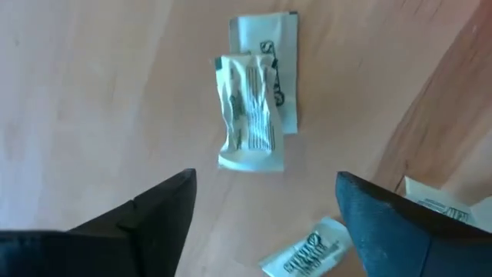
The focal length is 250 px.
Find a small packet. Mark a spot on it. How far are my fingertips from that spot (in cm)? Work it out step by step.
Where the fingertips would meet: pixel (270, 184), depth ≈ 11.0 cm
Small packet: pixel (251, 151), depth ≈ 13.5 cm
Forward = object depth - fingertip depth = 13.5 - 11.0 = 2.5 cm
Right of the fingertips ≈ -0.8 cm
Down from the fingertips ≈ -1.4 cm
Distance = √(forward² + right² + down²) = √(2.5² + (-0.8)² + (-1.4)²) = 3.0 cm
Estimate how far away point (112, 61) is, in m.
0.137
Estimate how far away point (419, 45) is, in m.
0.124
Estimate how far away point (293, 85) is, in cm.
13.3
